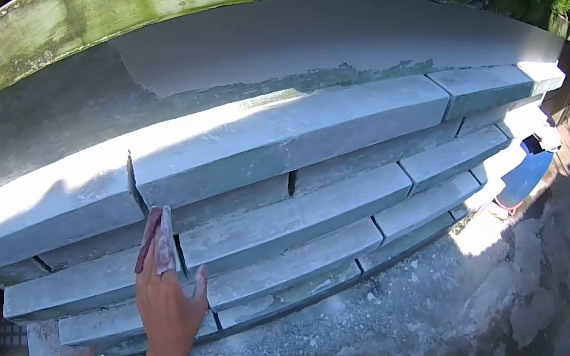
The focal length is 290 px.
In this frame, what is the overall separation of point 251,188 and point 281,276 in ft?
1.193

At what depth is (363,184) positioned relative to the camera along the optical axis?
2.331ft

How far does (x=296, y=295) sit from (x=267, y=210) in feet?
1.785

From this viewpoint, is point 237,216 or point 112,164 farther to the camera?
point 237,216

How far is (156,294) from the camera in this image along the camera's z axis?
29.4cm

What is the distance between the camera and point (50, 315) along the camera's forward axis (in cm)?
47.0

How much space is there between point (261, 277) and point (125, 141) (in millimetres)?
575

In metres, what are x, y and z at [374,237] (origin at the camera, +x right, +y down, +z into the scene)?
(0.305, 0.192, 0.931)

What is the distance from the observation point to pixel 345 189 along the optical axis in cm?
70.4

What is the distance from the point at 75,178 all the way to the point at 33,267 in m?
0.347

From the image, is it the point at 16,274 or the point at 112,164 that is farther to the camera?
the point at 16,274

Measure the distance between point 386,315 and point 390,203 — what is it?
33.97 inches

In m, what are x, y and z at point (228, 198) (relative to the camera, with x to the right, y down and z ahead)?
(-0.117, 0.043, 0.598)

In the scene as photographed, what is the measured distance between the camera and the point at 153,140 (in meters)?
0.414

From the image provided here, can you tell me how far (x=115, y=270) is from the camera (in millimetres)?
532

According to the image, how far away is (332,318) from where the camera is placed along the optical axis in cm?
144.2

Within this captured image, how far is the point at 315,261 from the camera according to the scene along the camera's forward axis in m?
0.871

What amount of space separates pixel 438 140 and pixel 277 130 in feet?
2.032

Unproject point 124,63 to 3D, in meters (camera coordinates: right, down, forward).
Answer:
(-0.197, -0.150, 0.310)

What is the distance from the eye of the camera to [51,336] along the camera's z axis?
2.866 feet
